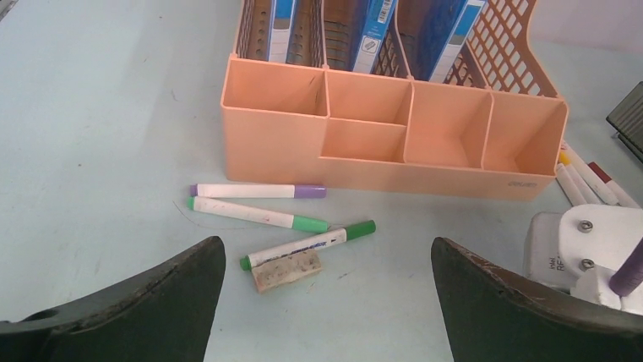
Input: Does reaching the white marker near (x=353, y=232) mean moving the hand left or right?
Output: Right, as far as I can tell.
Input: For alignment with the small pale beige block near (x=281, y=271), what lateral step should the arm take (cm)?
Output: Looks like 3.6 centimeters to the left.
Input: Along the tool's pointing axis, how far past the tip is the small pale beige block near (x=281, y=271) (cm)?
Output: Around 6.0 centimeters forward.
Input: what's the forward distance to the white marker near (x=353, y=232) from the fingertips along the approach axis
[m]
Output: The white marker near (x=353, y=232) is 0.105 meters ahead.
